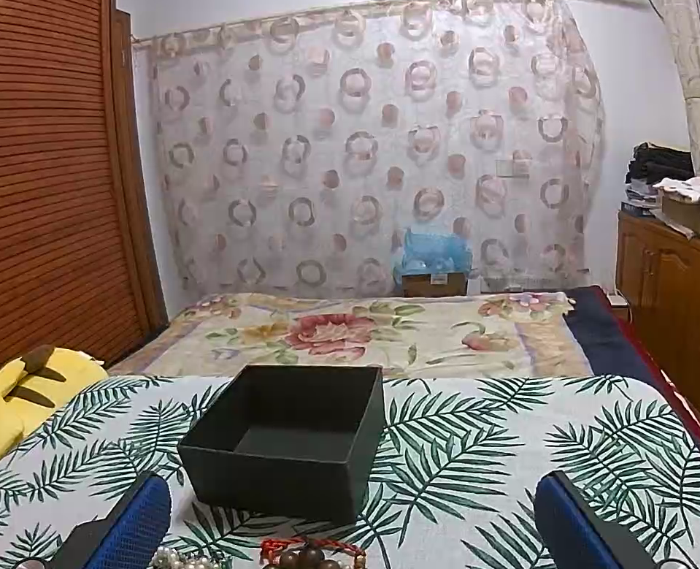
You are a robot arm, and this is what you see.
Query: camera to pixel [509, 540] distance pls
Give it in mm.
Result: Approximately 240 mm.
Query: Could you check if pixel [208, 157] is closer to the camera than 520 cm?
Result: Yes.
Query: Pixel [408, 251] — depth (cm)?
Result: Approximately 222.1 cm.
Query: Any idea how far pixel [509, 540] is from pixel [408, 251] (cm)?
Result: Approximately 201.7 cm.
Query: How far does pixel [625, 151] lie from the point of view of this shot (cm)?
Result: Approximately 191.5 cm.
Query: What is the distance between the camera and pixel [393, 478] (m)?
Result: Approximately 0.315 m.
